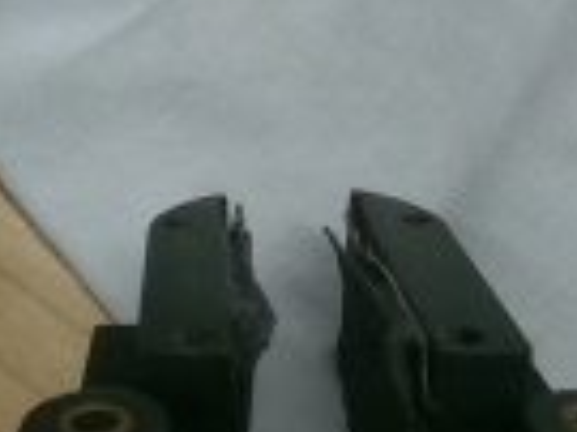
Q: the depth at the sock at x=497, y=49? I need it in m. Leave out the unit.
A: 0.133
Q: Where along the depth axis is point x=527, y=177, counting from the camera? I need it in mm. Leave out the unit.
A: 125
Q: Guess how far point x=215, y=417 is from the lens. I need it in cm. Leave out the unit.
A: 7.4
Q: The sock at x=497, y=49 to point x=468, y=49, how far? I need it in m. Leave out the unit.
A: 0.004
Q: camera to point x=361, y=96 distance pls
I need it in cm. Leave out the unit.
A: 13.1
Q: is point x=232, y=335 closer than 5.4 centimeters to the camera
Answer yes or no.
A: no
